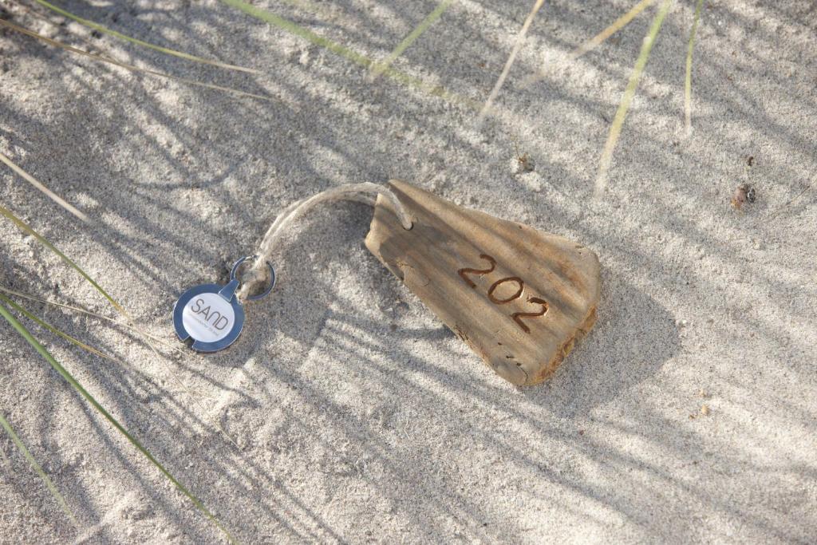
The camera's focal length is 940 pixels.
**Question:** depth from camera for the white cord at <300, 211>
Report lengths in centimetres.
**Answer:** 36.7

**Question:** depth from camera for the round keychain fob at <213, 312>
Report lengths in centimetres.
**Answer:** 37.7

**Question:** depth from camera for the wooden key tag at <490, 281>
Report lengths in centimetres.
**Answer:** 37.3

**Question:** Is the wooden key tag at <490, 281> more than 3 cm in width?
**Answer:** Yes.

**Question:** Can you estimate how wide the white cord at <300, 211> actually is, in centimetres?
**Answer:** 0.6

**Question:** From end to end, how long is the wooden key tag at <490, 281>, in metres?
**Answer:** 0.096

